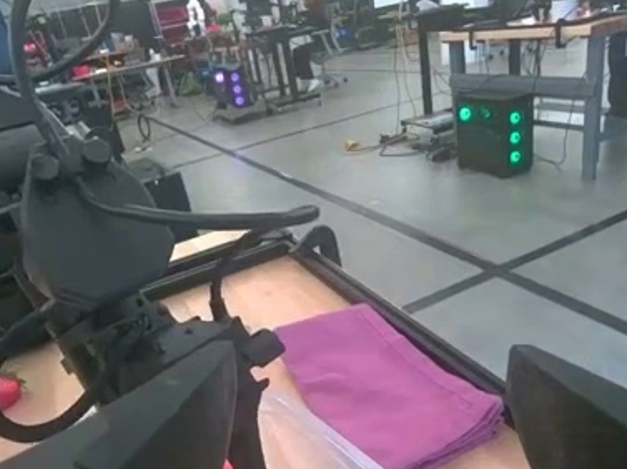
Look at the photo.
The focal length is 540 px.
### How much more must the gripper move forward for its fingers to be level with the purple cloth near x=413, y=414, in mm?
276 mm

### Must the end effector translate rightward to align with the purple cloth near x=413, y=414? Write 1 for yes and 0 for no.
1

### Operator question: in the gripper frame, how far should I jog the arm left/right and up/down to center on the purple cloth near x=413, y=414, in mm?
right 61 mm / down 195 mm

